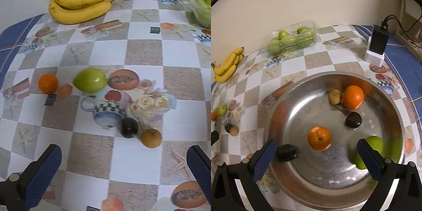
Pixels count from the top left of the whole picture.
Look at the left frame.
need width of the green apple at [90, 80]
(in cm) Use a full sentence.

The width of the green apple at [90, 80] is 4.9 cm.

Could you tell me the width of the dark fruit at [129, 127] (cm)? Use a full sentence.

The real-world width of the dark fruit at [129, 127] is close to 2.4 cm.

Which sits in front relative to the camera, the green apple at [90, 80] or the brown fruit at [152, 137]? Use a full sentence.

Comparing how far the green apple at [90, 80] and the brown fruit at [152, 137] are from the camera, the nearer is the brown fruit.

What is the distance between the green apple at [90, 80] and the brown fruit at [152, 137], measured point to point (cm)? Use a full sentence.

Measured in 3D, the distance from the green apple at [90, 80] to the brown fruit at [152, 137] is 12.0 cm.

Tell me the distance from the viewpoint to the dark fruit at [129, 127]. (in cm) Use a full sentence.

By my estimate, the dark fruit at [129, 127] is 19.3 cm from the camera.

